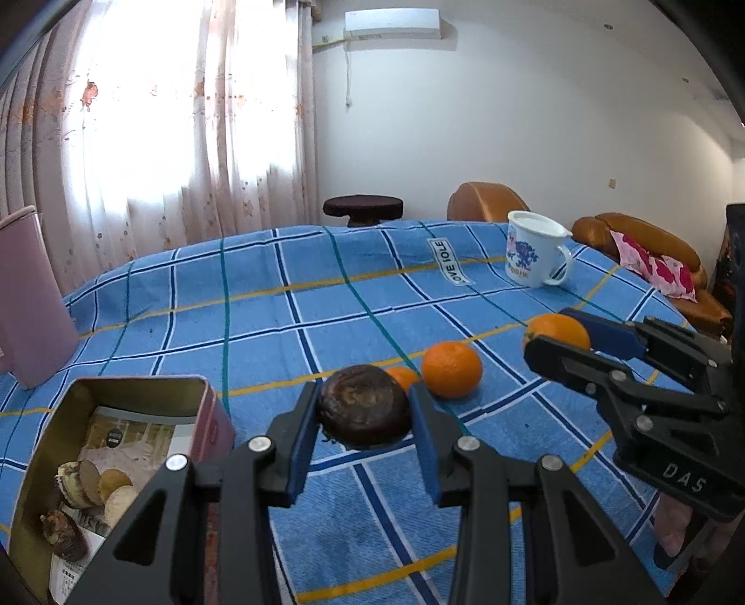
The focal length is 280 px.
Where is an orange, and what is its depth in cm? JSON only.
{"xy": [451, 366], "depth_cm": 19.5}
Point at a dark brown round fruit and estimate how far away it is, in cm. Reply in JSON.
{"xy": [363, 406], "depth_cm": 10.2}
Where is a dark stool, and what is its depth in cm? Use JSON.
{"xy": [366, 211], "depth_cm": 192.5}
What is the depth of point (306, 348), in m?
0.26
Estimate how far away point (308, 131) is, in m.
1.94
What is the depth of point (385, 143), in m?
2.11
